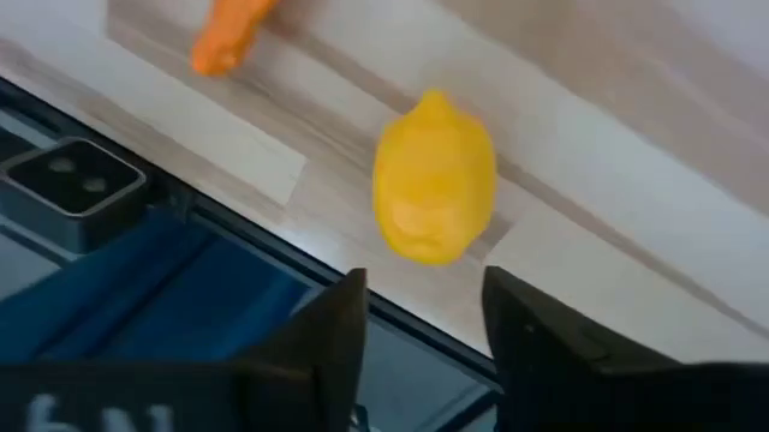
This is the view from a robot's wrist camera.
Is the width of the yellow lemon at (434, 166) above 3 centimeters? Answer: yes
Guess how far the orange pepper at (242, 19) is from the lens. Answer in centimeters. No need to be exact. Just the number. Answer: 14
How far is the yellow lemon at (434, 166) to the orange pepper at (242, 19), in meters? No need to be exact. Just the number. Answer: 0.09
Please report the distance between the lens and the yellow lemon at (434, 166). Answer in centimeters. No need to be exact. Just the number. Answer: 13
